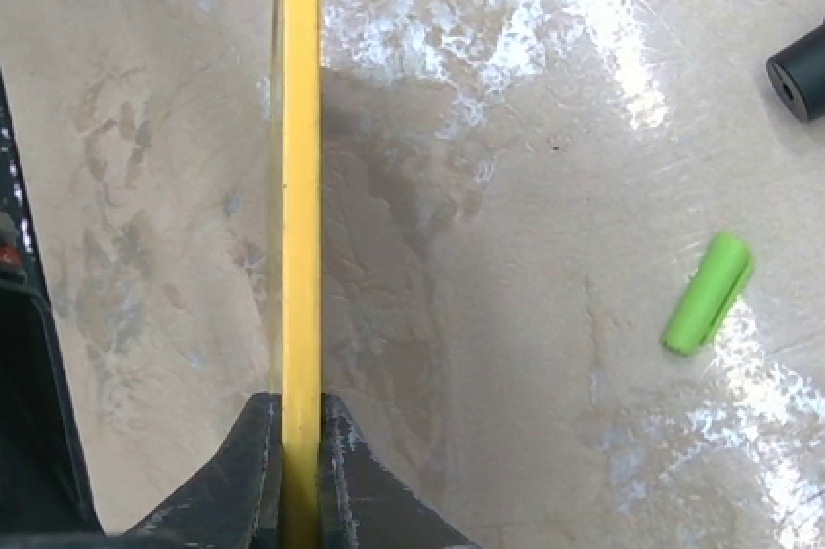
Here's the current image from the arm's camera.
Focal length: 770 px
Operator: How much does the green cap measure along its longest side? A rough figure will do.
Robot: 0.04 m
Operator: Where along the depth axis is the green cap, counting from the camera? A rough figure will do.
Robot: 0.26 m
